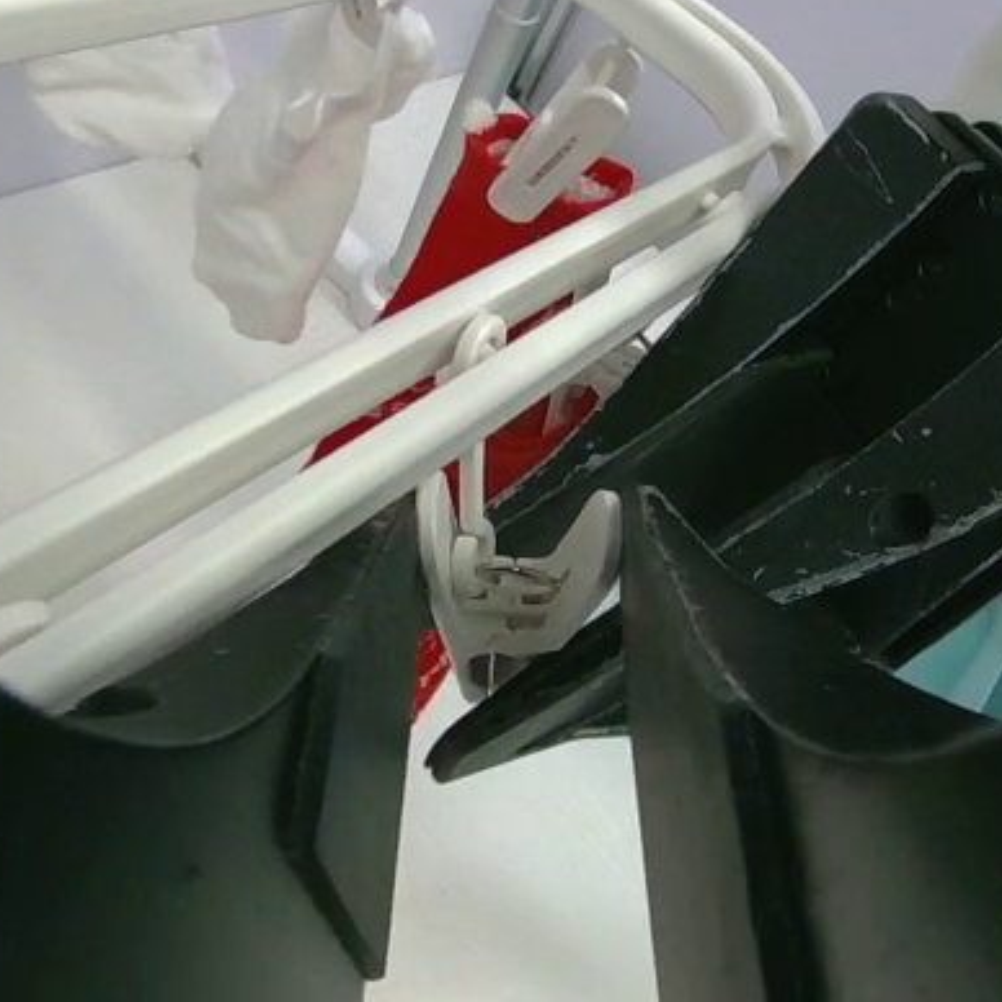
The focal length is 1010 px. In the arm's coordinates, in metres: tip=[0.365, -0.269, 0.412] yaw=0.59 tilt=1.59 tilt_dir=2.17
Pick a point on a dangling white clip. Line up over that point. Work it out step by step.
Dangling white clip: pixel (512, 608)
Spot straight below the gripper: (191, 996)
Offset right in the image: about 0.004 m
Offset up in the image: about -0.008 m, after correcting for the viewing angle (in raw pixels, the point is above the landing spot)
Image right, in the arm's axes = (cos(yaw), sin(yaw)) = (cos(0.59), sin(0.59)) = (0.831, 0.556)
Image up, in the arm's axes = (-sin(yaw), cos(yaw)) = (-0.556, 0.831)
Move = offset right * image right + offset up * image up = 0.004 * (0.831, 0.556) + (-0.008) * (-0.556, 0.831) = (0.008, -0.004) m
Goal = tip + move = (0.365, -0.269) + (0.008, -0.004) = (0.373, -0.273) m
Distance to move = sqrt(0.008^2 + (-0.004)^2) = 0.009 m
Lined up already (within 0.02 m)? 0.009 < 0.02, so yes
